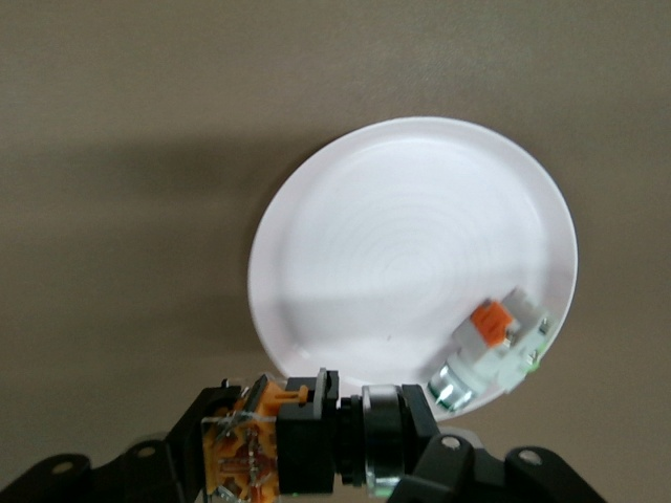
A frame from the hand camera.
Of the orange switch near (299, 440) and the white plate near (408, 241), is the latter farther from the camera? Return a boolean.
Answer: true
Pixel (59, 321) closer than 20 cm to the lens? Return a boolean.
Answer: false
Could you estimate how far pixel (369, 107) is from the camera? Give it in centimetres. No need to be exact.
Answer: approx. 22 cm
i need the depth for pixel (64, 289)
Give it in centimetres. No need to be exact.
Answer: approx. 24 cm
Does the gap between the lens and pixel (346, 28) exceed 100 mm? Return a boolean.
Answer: true
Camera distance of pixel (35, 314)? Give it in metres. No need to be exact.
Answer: approx. 0.25 m
